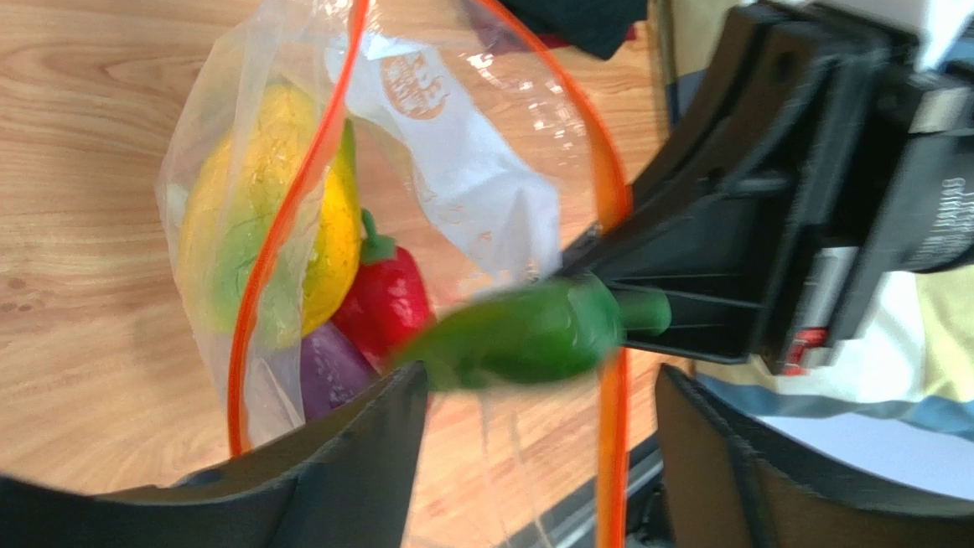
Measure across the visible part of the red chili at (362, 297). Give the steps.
True size ≈ 5.3 cm
Edges: (334, 324), (410, 254)
Size in the image = sqrt((410 - 334)^2 + (324 - 254)^2) = 103 px
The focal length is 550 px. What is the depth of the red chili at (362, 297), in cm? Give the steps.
Depth = focal length * true size / size in the image = 550 * 5.3 / 103 = 28.3 cm
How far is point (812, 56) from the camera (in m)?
0.12
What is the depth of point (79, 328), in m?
0.26
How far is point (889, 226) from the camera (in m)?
0.14
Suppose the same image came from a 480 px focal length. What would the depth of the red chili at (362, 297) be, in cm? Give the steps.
Depth = focal length * true size / size in the image = 480 * 5.3 / 103 = 24.7 cm
